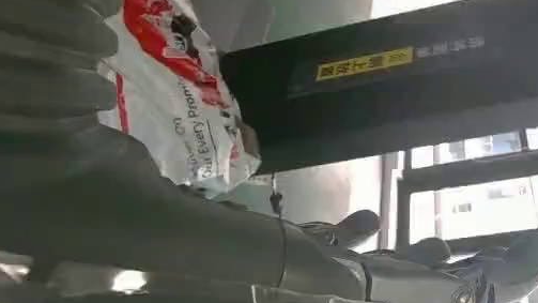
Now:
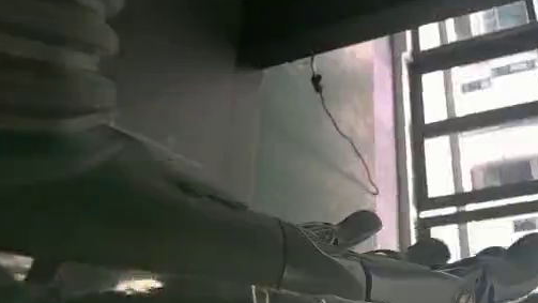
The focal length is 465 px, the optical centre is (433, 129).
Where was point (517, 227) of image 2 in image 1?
out of view
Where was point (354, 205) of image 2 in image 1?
out of view
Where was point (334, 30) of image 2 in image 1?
[296, 146]
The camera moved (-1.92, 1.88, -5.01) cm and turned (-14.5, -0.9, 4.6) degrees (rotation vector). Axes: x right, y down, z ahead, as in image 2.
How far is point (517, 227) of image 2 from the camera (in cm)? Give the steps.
Match in image 1: out of view, so can't triangulate
Depth ~ 264.6 cm
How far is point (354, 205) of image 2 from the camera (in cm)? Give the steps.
Match in image 1: out of view, so can't triangulate
Depth ~ 71.5 cm
